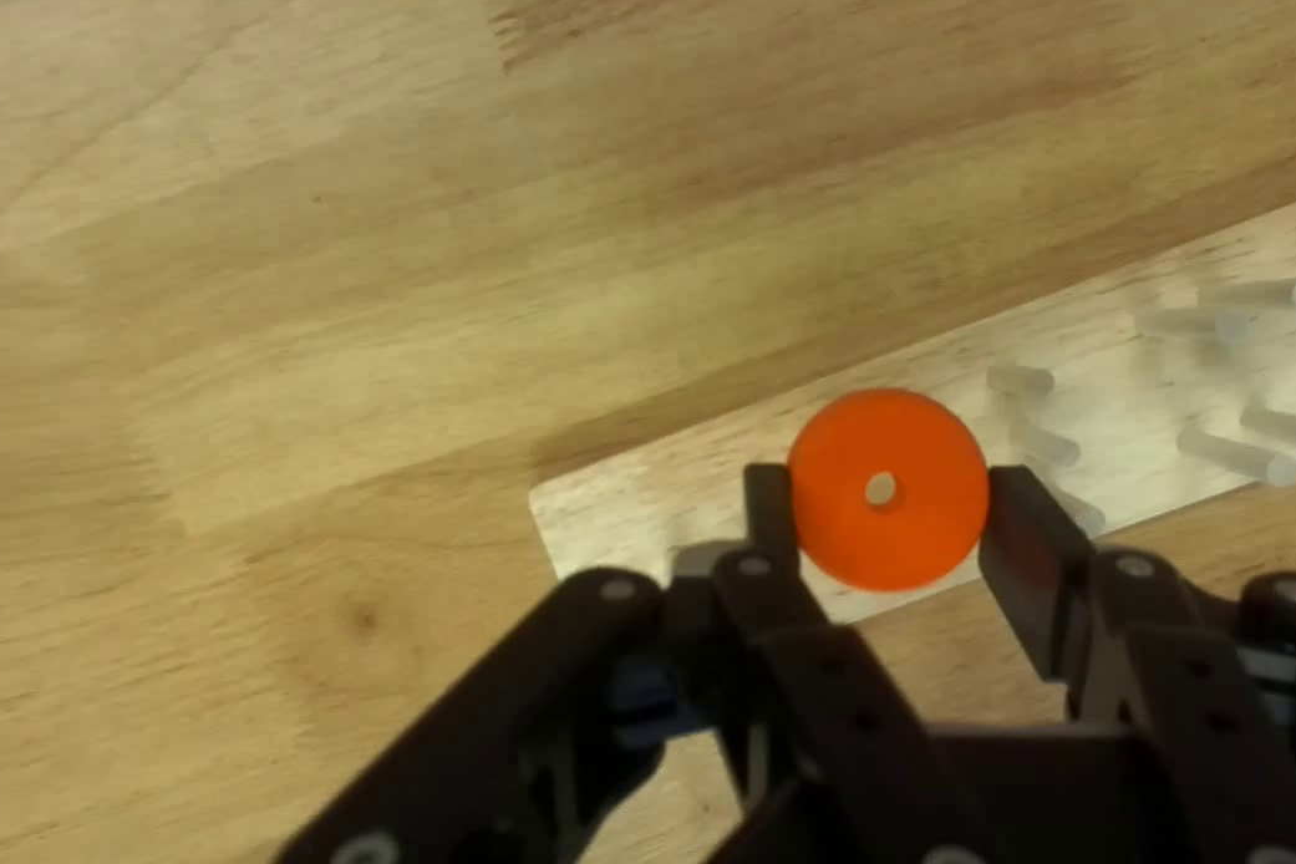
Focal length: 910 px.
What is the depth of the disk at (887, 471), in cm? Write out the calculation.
Physical size ≈ 3.6 cm
Opposite edges: (877, 389), (903, 591)
Size in the image = √((903 − 877)² + (591 − 389)²) = 204 px
Depth = focal length × physical size ÷ size in the image = 910 × 3.6 ÷ 204 = 16.1 cm
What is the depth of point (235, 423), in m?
0.216
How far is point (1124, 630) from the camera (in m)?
0.105
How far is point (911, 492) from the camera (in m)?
0.161
